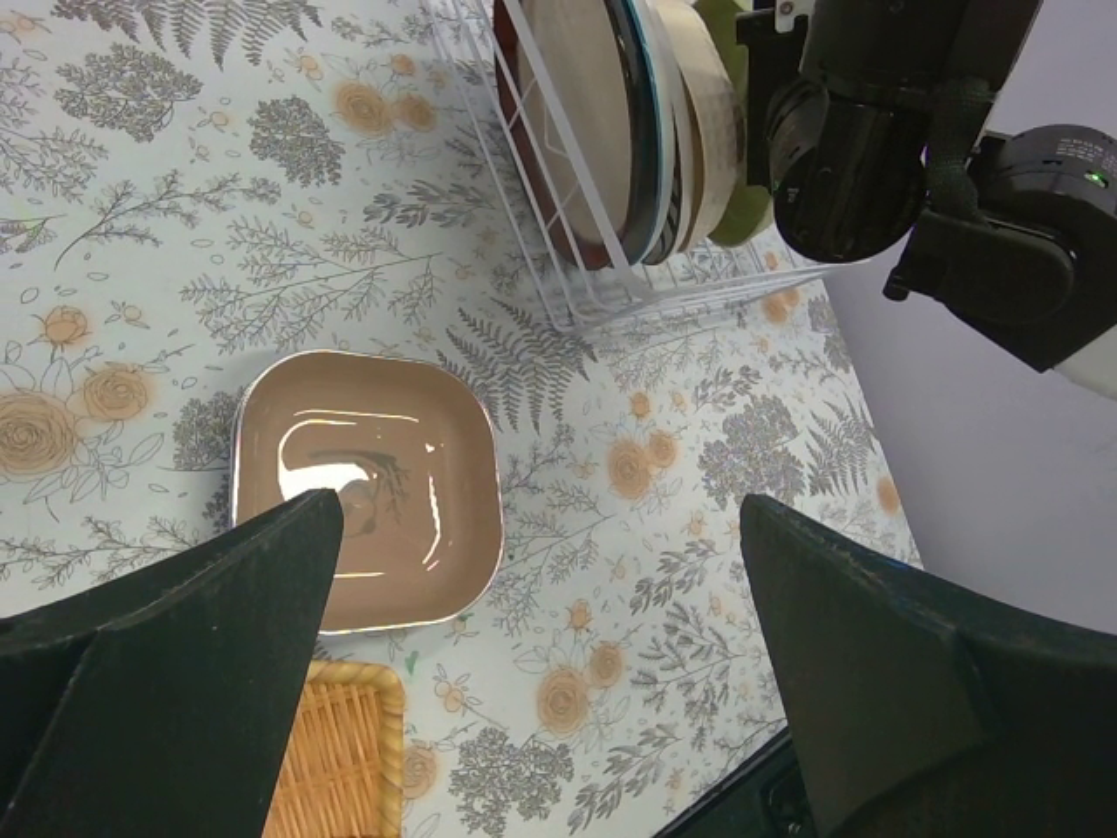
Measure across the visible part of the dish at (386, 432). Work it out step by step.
Real size: about 14.1 cm
Opposite edges: (232, 492), (498, 492)
Apparent size = 498 - 232 = 266 px
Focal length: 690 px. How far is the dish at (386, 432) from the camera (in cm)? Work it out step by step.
Distance from the camera = focal length * real size / apparent size = 690 * 14.1 / 266 = 36.6 cm
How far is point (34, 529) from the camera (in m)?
0.30
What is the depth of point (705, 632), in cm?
52.2
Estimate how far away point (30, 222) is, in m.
0.33
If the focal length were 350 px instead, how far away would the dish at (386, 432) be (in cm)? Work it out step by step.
Distance from the camera = focal length * real size / apparent size = 350 * 14.1 / 266 = 18.6 cm
